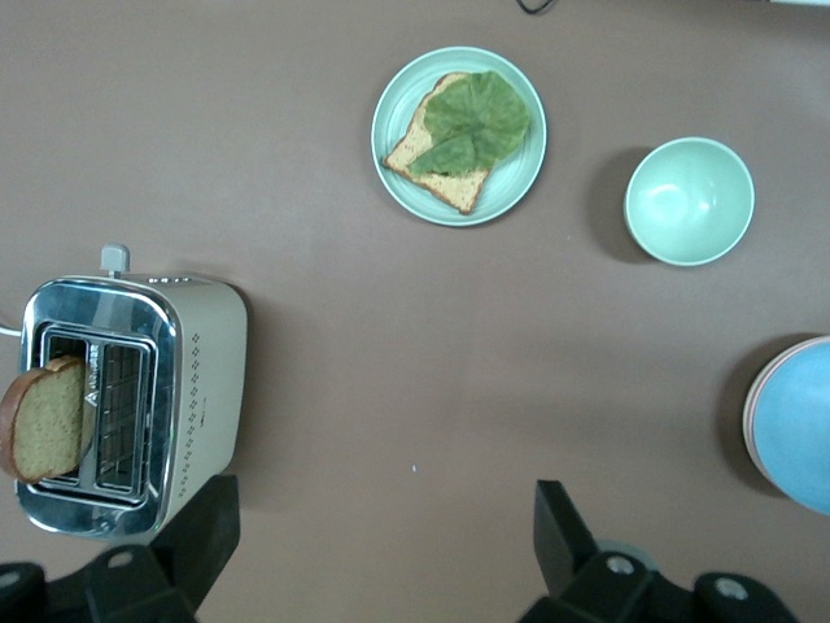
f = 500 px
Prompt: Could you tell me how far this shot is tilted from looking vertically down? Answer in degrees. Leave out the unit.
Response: 6

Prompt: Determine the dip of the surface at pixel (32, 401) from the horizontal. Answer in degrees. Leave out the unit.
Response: 83

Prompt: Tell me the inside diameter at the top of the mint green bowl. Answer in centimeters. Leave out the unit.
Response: 13

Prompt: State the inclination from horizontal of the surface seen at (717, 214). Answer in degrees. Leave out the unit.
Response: 33

